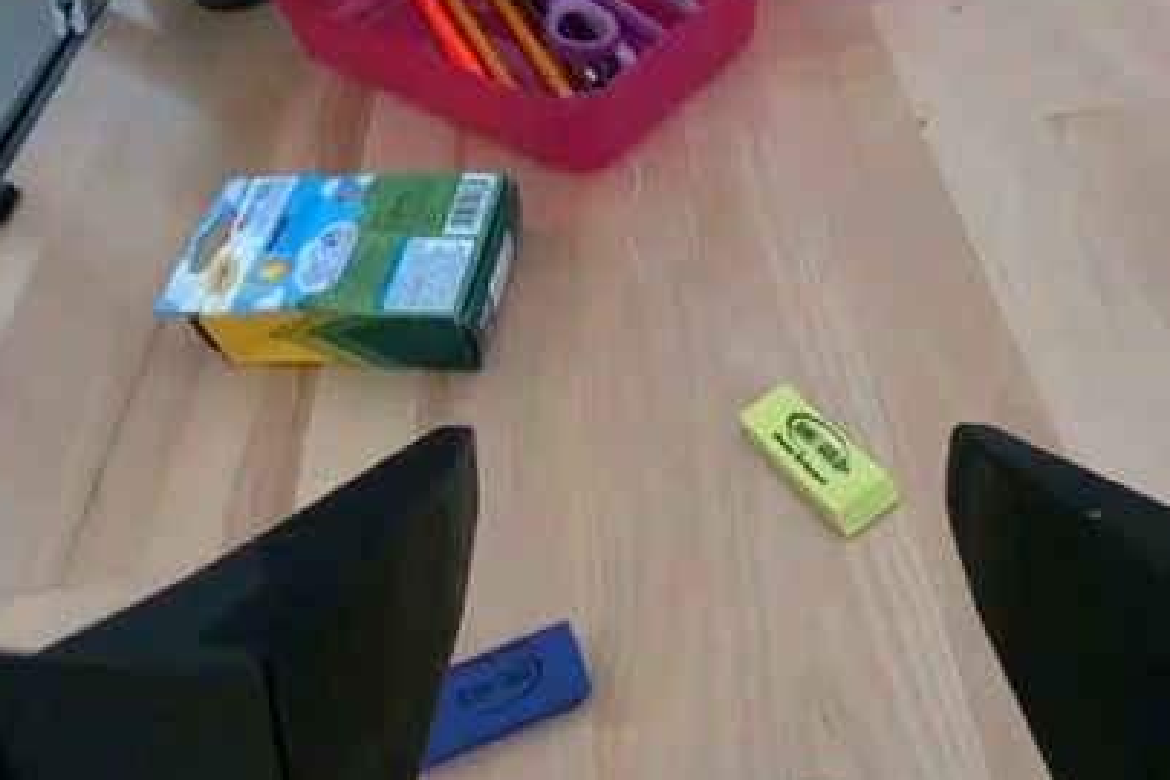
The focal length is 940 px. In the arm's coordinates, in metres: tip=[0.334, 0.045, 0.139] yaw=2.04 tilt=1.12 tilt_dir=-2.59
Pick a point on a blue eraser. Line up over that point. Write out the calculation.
Blue eraser: at (515, 686)
Going straight down, the gripper lands: below the picture
Error right in the picture ≈ -0.063 m
Error up in the picture ≈ 0.031 m
Picture right, in the arm's axes = (cos(yaw), sin(yaw)) = (cos(2.04), sin(2.04)) = (-0.452, 0.892)
Picture up, in the arm's axes = (-sin(yaw), cos(yaw)) = (-0.892, -0.452)
Move = error right × picture right + error up × picture up = -0.063 × (-0.452, 0.892) + 0.031 × (-0.892, -0.452) = (0.001, -0.070) m
Goal = tip + move = (0.334, 0.045) + (0.001, -0.070) = (0.335, -0.025) m
Distance to move = √(0.001² + (-0.070)²) = 0.070 m
Lined up to begin with (within 0.02 m)? 0.070 ≥ 0.02, so no
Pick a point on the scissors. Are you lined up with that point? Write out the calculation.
Scissors: at (599, 24)
Going straight down, the gripper lands: below the picture
Error right in the picture ≈ -0.040 m
Error up in the picture ≈ 0.313 m
Picture right, in the arm's axes = (cos(yaw), sin(yaw)) = (cos(2.04), sin(2.04)) = (-0.452, 0.892)
Picture up, in the arm's axes = (-sin(yaw), cos(yaw)) = (-0.892, -0.452)
Move = error right × picture right + error up × picture up = -0.040 × (-0.452, 0.892) + 0.313 × (-0.892, -0.452) = (-0.261, -0.177) m
Goal = tip + move = (0.334, 0.045) + (-0.261, -0.177) = (0.073, -0.132) m
Distance to move = √((-0.261)² + (-0.177)²) = 0.315 m
Lined up (within 0.02 m)? 0.315 ≥ 0.02, so no
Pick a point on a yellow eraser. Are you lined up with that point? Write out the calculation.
Yellow eraser: at (830, 469)
Going straight down, the gripper lands: below the picture
Error right in the picture ≈ 0.026 m
Error up in the picture ≈ 0.087 m
Picture right, in the arm's axes = (cos(yaw), sin(yaw)) = (cos(2.04), sin(2.04)) = (-0.452, 0.892)
Picture up, in the arm's axes = (-sin(yaw), cos(yaw)) = (-0.892, -0.452)
Move = error right × picture right + error up × picture up = 0.026 × (-0.452, 0.892) + 0.087 × (-0.892, -0.452) = (-0.089, -0.016) m
Goal = tip + move = (0.334, 0.045) + (-0.089, -0.016) = (0.245, 0.029) m
Distance to move = √((-0.089)² + (-0.016)²) = 0.090 m
Lined up (within 0.02 m)? 0.090 ≥ 0.02, so no
